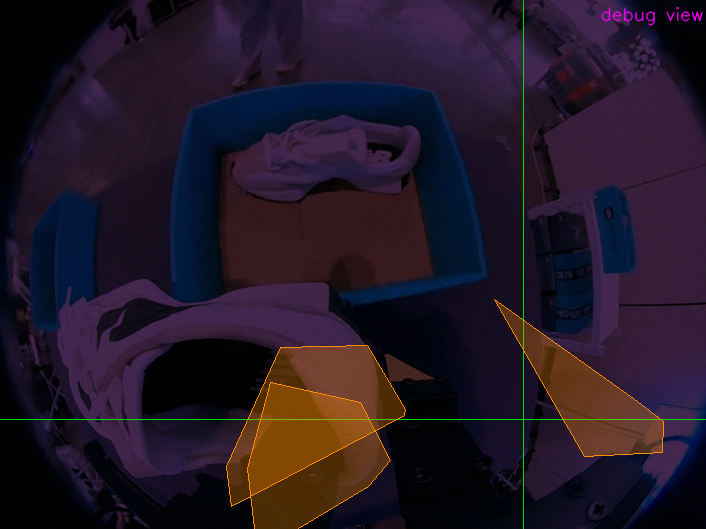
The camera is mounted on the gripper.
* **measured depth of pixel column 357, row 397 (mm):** 71
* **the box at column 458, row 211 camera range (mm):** 297
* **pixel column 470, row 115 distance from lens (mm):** 1432
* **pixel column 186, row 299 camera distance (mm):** 205
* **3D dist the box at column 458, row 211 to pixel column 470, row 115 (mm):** 1776
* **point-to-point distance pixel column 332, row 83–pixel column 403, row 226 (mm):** 261
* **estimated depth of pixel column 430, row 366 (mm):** 393
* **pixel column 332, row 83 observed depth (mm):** 239
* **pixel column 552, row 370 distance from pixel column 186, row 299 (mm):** 2238
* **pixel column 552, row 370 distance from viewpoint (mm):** 1354
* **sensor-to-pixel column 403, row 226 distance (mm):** 392
